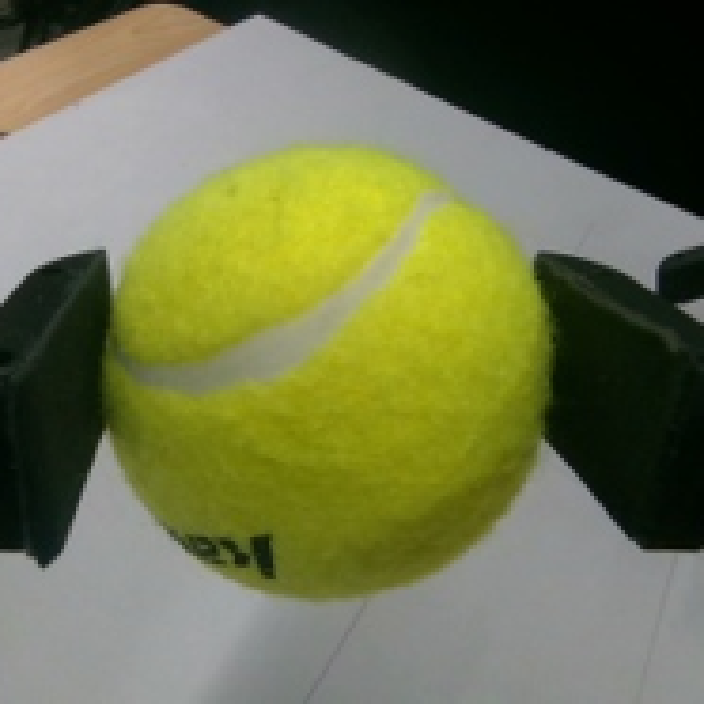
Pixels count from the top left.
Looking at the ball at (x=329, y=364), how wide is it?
My estimate is 54 millimeters.
